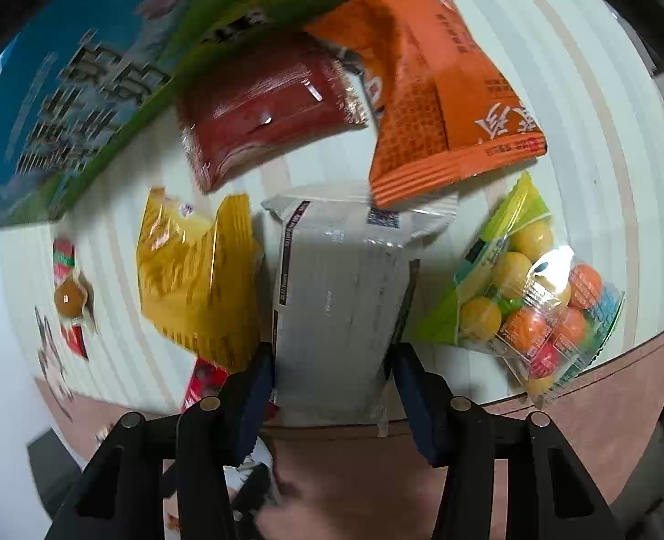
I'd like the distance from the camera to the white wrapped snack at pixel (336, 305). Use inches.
3.7 in, roughly.
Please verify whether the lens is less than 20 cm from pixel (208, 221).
yep
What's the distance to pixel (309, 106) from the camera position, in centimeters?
I'd estimate 10.6 cm.
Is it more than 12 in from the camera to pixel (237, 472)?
nope
